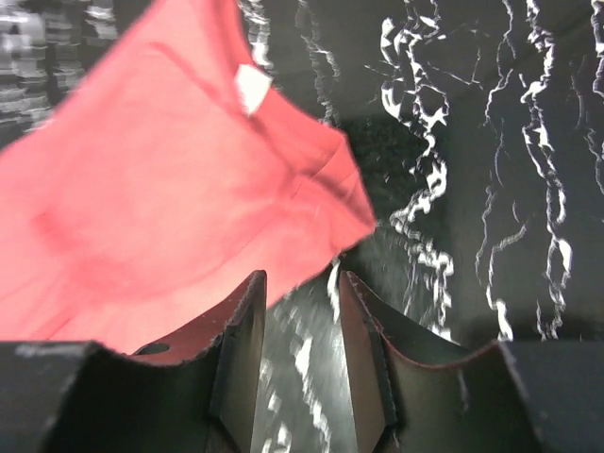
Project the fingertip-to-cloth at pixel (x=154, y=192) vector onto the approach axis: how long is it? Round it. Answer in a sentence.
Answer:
Projected onto the approach axis, the distance from the fingertips to the cloth comes to 6 inches.
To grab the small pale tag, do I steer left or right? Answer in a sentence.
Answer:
To grasp the small pale tag, the jaws have to slide left.
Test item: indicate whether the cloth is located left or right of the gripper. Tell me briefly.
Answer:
Measured against the claw, the cloth lies left.
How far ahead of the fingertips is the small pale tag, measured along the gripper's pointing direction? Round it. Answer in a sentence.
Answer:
The small pale tag lies ahead of the gripper tips, along the gripper axis, by 8 inches.
